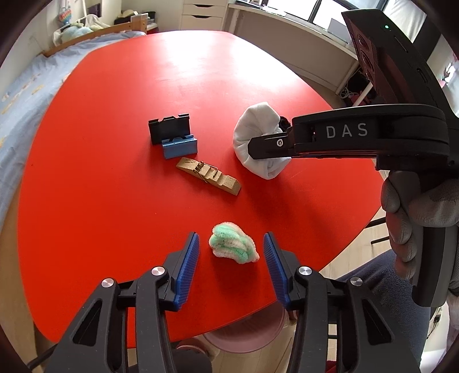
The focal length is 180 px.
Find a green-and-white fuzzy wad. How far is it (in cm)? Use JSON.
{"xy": [233, 244], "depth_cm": 11.2}
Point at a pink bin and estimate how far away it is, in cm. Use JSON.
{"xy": [243, 338], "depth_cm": 34.5}
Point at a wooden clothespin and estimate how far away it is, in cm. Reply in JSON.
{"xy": [207, 176], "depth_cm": 14.7}
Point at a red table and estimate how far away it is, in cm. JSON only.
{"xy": [114, 201], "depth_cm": 12.5}
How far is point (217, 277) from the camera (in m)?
0.12
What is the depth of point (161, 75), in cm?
22.2
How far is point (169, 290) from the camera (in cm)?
6.8
